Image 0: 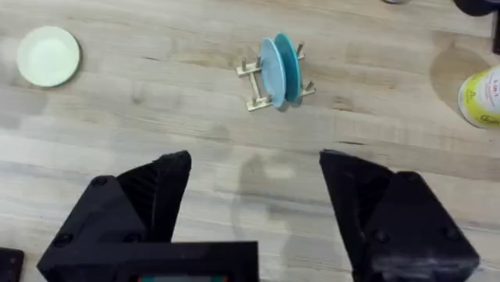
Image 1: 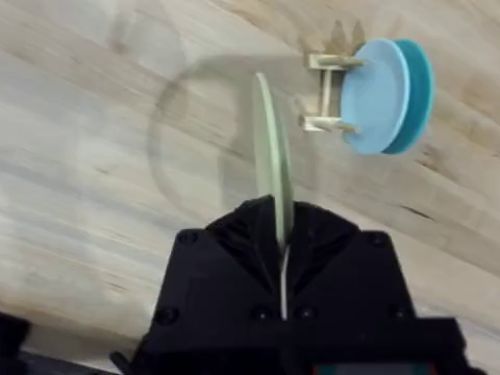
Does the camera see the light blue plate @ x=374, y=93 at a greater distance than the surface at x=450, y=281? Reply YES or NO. NO
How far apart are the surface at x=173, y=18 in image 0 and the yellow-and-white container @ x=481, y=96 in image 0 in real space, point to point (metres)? 0.560 metres
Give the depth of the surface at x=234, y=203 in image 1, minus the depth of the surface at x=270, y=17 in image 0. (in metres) -0.094 metres
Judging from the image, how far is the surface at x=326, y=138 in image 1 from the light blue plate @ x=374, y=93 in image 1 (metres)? 0.089 metres
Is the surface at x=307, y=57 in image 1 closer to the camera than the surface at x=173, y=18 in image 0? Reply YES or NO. YES
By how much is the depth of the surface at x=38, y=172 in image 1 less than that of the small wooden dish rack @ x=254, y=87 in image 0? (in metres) 0.109 metres
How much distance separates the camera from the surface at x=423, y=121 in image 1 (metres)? 0.332 metres
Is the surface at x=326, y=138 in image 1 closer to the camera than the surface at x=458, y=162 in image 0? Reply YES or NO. YES
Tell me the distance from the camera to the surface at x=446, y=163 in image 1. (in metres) 0.477 metres
